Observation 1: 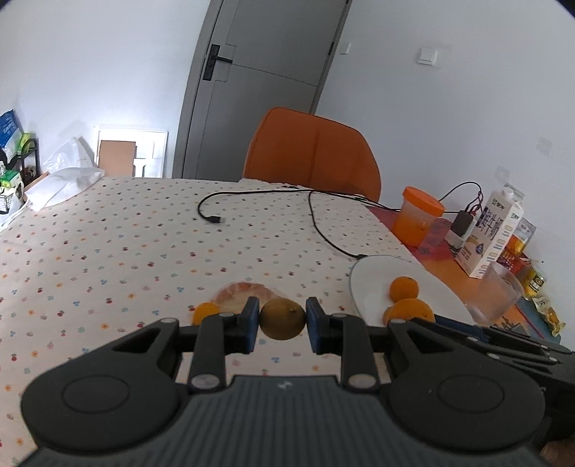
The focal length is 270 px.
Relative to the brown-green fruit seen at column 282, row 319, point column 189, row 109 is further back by 1.28 meters.
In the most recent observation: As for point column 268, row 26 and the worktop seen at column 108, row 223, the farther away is point column 268, row 26.
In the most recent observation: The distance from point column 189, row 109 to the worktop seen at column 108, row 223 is 1.37 meters.
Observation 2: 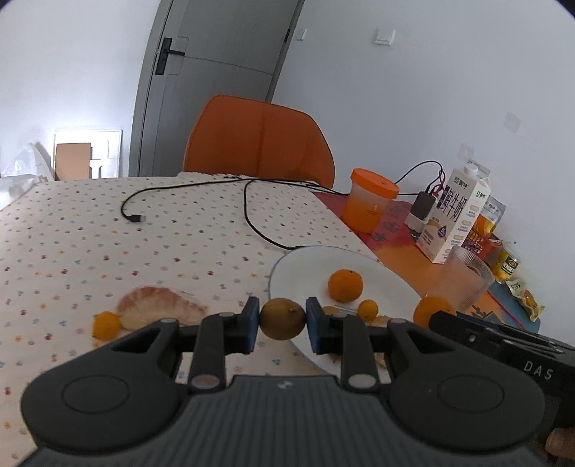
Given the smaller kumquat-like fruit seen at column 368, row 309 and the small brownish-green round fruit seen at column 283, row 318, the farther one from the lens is the smaller kumquat-like fruit.
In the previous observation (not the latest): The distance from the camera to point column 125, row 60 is 1.07 meters.
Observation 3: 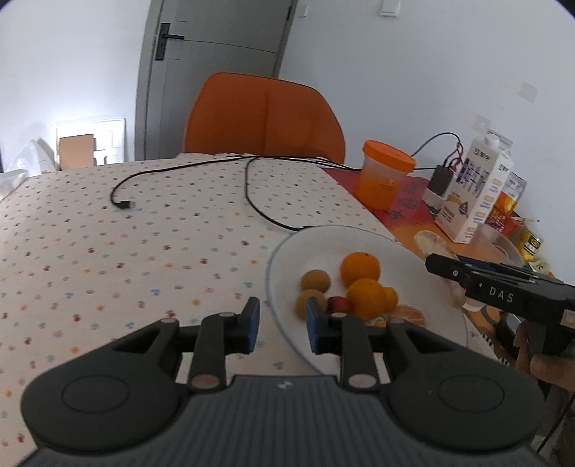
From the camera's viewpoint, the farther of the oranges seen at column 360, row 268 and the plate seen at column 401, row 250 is the plate.
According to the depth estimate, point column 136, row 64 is 1.09 meters from the camera.
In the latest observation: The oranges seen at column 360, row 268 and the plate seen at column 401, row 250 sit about 0.08 meters from each other.
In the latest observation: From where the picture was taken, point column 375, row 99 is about 0.93 meters away.
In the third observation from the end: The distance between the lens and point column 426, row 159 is 0.96 meters.
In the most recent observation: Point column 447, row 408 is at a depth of 0.04 meters.
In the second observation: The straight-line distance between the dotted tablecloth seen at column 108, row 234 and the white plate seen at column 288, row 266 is 0.24 meters.
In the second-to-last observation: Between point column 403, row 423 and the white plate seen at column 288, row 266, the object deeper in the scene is the white plate seen at column 288, row 266.
